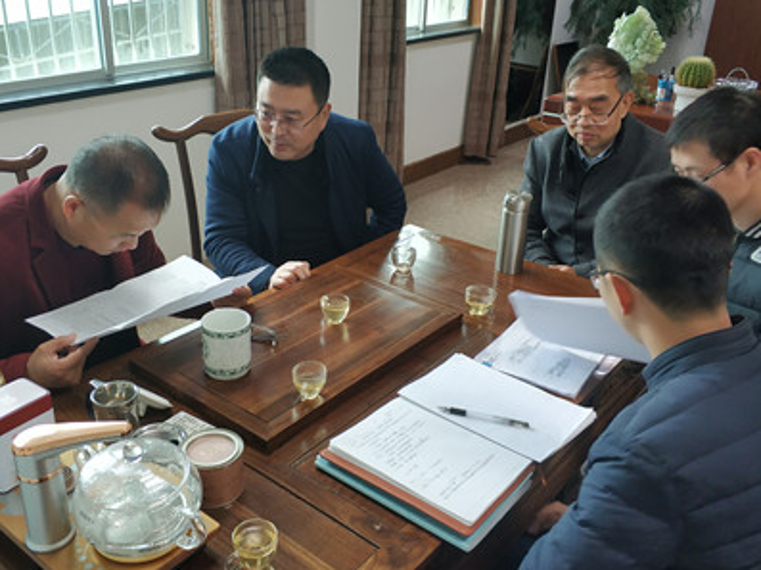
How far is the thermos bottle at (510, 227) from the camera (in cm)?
187.4
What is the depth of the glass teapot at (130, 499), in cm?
95.0
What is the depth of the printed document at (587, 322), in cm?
148.8
